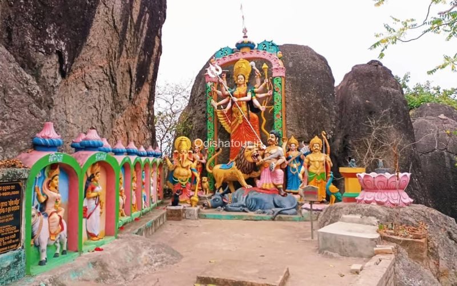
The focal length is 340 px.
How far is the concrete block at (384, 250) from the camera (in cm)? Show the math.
Endpoints: (373, 250), (393, 250)
Actual size ≈ 27.7 cm
Size in pixels = 393 − 373 = 20 px
Distance from the camera = focal length × actual size ÷ size in pixels = 340 × 27.7 ÷ 20 = 470.9 cm
